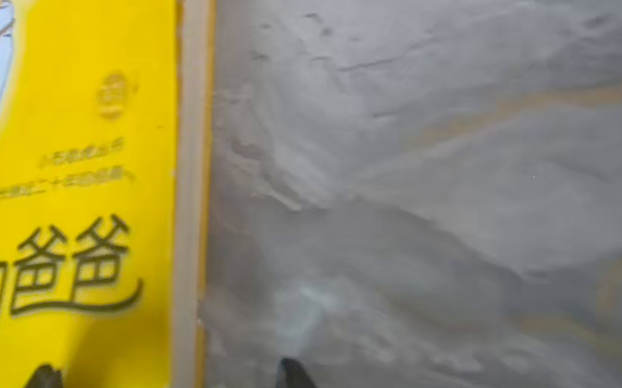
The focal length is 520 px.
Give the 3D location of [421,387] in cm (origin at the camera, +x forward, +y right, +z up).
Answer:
(10.5, 1.7, -3.0)

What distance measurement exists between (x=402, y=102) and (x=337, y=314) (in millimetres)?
40

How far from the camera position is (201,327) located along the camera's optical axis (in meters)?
0.110

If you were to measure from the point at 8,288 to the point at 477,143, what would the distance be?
0.095 m

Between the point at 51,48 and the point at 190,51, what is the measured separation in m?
0.033

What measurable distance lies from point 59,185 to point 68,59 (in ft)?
0.084

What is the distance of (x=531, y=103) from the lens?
0.338ft

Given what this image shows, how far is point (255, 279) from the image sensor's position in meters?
0.111

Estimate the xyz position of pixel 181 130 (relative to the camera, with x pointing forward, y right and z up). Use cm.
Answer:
(9.7, -2.5, 1.1)

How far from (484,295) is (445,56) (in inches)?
1.59

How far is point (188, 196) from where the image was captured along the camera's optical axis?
10.0 cm

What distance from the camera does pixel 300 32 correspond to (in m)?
0.112

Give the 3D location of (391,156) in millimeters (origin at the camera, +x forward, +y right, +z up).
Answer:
(107, 14, 7)

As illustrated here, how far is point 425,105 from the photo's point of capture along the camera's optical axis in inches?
4.19

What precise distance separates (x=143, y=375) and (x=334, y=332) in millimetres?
37

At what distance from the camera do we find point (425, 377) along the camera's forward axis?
0.105 metres

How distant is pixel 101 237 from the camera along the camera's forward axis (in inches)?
3.77

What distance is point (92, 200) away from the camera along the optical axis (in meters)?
0.097
